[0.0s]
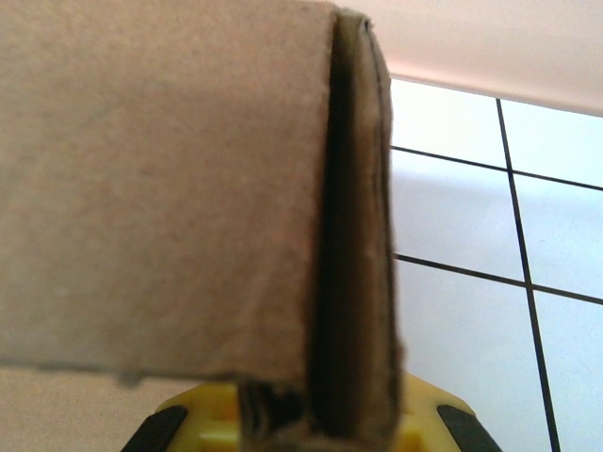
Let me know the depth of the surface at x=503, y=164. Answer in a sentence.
From the viewpoint of this photo, the surface at x=503, y=164 is 0.281 m away.
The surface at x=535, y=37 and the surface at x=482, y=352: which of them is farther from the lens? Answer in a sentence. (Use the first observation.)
Of the surface at x=535, y=37 and the surface at x=482, y=352, the one sitting further away is the surface at x=535, y=37.
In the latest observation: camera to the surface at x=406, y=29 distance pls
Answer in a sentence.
The surface at x=406, y=29 appears at a camera distance of 0.342 m.
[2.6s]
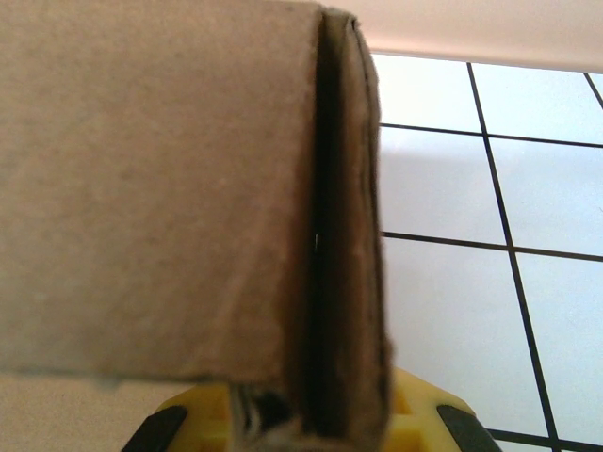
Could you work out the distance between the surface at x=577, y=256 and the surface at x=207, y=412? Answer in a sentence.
The segment joining the surface at x=577, y=256 and the surface at x=207, y=412 has a length of 0.233 m.
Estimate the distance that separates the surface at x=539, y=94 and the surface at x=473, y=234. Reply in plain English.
Straight-line distance, the surface at x=539, y=94 to the surface at x=473, y=234: 0.168 m.
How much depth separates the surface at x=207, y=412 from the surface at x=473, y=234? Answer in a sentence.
The depth offset of the surface at x=473, y=234 relative to the surface at x=207, y=412 is 0.160 m.
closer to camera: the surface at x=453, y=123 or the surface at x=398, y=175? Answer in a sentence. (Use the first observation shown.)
The surface at x=453, y=123 and the surface at x=398, y=175 differ in depth, and the closer of them is the surface at x=398, y=175.
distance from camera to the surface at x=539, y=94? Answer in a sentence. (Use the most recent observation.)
The picture puts the surface at x=539, y=94 at a depth of 0.303 m.
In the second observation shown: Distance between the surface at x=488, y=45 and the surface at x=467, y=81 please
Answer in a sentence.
The surface at x=488, y=45 and the surface at x=467, y=81 sit about 0.065 m from each other.
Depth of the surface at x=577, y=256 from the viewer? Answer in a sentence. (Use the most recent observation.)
The surface at x=577, y=256 lies at roughly 0.214 m from the camera.
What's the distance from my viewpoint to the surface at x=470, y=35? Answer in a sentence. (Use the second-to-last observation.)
The range from the camera to the surface at x=470, y=35 is 0.334 m.
